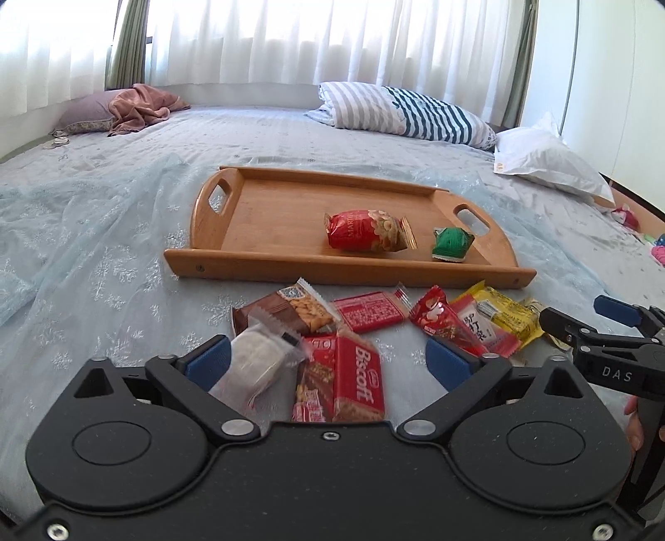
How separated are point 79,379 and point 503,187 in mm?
906

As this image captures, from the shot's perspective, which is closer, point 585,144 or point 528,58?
point 585,144

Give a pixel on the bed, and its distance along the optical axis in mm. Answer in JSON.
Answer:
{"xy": [104, 233], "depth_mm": 261}

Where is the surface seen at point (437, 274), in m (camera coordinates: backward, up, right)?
(-0.272, -0.011, 0.097)

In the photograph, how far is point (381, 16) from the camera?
4.173 feet

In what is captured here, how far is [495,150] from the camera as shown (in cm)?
130.9

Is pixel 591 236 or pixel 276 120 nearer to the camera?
pixel 591 236

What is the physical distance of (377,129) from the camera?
116.3cm

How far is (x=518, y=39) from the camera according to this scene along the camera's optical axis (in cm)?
134.1

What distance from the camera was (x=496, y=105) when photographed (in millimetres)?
1592

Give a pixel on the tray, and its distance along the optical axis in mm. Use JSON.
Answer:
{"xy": [270, 233], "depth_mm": 314}

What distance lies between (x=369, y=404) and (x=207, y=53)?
1769mm

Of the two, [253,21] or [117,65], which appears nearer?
[117,65]

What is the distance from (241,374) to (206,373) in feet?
0.153

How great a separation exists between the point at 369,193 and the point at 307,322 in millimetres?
307

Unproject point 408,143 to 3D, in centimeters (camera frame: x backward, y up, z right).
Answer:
(-105.4, 43.4, 28.1)

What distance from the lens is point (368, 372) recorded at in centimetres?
17.3

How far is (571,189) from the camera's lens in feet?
2.862

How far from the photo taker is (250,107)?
1.416 m
